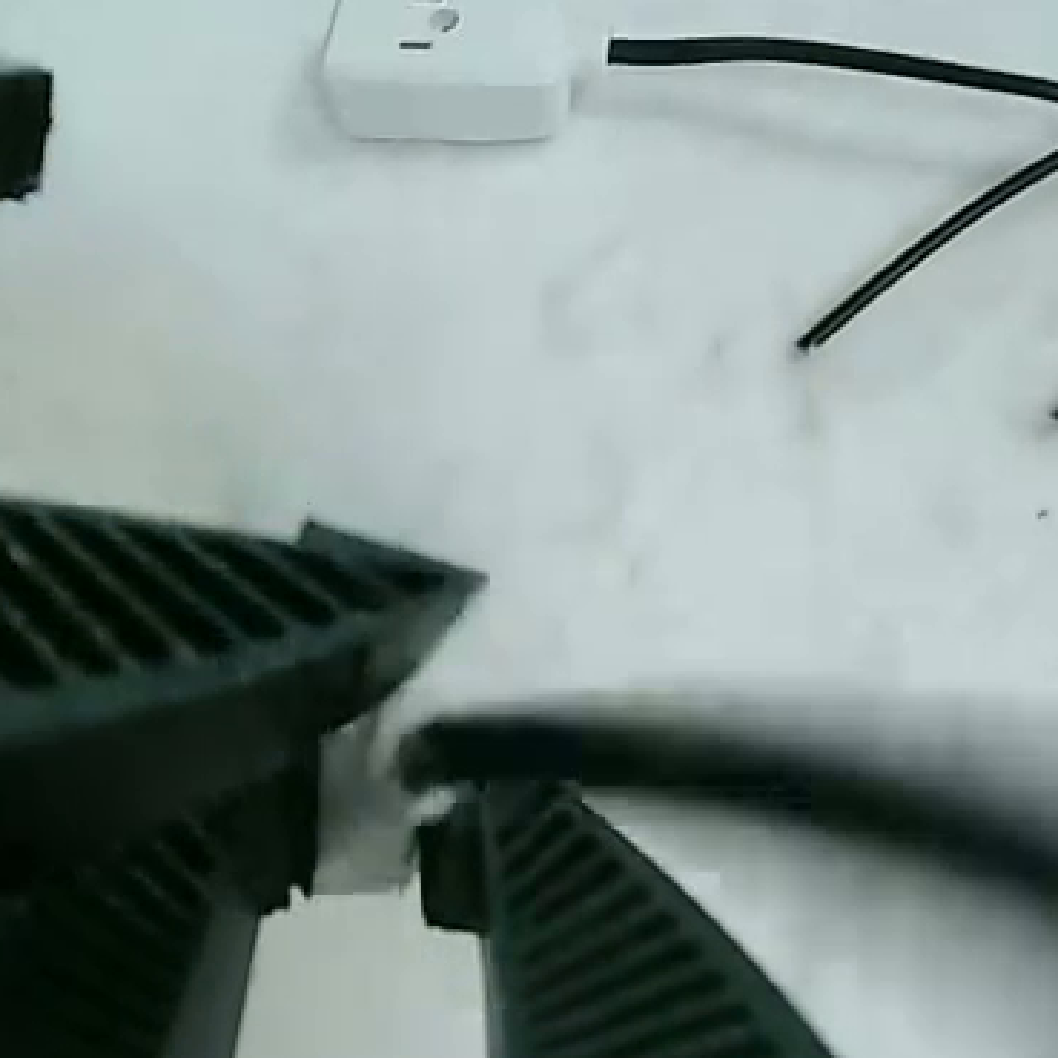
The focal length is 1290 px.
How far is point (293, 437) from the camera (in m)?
0.257
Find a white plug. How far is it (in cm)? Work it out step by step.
Pixel: (428, 64)
Edge pixels: (322, 57), (571, 66)
Size in the image = sqrt((571 - 322)**2 + (66 - 57)**2) = 249 px
True size ~ 5.2 cm
Distance = focal length * true size / size in the image = 1290 * 5.2 / 249 = 26.9 cm
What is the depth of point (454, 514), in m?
0.242
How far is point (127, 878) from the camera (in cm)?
10.5
